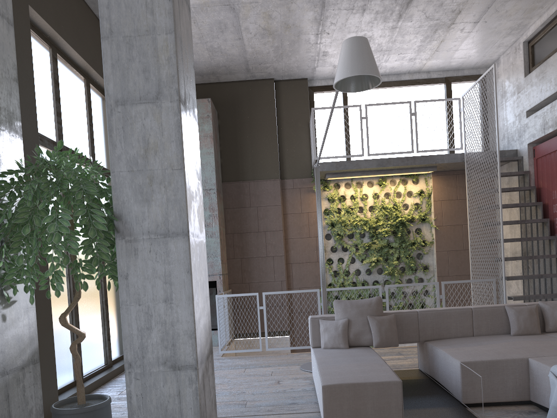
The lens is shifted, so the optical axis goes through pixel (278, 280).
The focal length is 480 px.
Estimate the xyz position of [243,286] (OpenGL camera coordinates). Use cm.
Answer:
(-70, -11, -956)

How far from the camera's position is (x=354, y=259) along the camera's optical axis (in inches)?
391

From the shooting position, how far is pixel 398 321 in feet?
18.0

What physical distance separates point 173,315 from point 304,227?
23.7ft

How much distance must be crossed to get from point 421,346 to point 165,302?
152 inches

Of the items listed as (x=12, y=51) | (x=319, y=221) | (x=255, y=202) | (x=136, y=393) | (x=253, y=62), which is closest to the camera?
(x=136, y=393)

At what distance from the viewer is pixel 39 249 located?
2.62 metres

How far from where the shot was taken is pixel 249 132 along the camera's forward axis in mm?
9474

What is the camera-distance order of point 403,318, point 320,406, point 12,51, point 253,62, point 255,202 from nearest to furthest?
point 12,51 → point 320,406 → point 403,318 → point 253,62 → point 255,202

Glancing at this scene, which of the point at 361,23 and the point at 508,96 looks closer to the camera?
the point at 361,23

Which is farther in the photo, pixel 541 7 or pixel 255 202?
pixel 255 202

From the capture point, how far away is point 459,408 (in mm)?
4229

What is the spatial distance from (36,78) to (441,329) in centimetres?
542

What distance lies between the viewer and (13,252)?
7.93 feet

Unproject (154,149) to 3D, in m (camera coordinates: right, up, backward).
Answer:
(-0.67, 0.71, -2.57)

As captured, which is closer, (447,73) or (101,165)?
(101,165)

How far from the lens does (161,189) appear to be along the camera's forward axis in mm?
2578

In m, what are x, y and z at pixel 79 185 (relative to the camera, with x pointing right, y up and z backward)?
(-1.09, 0.52, -2.61)

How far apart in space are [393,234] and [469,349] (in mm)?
5175

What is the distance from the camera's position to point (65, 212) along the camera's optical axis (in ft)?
8.20

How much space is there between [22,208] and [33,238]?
16 centimetres

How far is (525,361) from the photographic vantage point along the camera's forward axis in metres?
4.33

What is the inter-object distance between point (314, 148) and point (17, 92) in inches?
245
